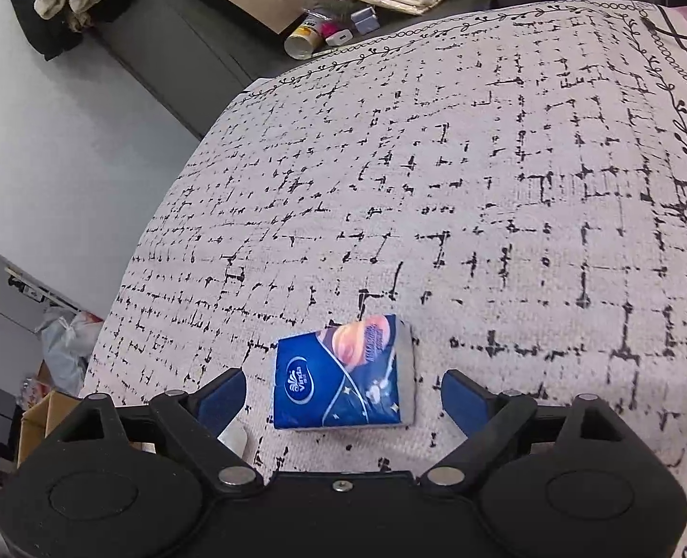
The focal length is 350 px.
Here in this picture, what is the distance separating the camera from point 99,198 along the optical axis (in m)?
1.123

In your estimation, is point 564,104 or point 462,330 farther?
point 564,104

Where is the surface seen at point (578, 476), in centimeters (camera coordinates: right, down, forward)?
(4.3, 3.6, 4.7)

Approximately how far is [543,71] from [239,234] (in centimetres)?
29.6

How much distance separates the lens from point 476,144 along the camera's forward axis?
21.6 cm

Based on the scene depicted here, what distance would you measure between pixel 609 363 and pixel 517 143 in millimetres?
148

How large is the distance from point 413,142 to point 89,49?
5.091ft

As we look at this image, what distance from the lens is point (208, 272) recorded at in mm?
310

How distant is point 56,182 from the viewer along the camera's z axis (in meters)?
0.961

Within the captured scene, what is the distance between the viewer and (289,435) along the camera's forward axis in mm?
184

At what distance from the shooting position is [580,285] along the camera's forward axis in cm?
13.2

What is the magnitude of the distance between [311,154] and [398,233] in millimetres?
152

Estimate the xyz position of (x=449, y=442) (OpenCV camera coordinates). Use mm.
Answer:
(45, 69, 134)

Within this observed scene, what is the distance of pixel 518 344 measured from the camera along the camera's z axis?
13.7cm

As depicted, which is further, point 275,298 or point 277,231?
point 277,231

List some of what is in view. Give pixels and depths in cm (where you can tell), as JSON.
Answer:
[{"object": "blue tissue pack", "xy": [344, 374], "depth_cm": 15.9}, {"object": "floor", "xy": [1, 340]}]

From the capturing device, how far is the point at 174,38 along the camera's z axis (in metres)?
0.961

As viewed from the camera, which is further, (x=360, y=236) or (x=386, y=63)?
(x=386, y=63)
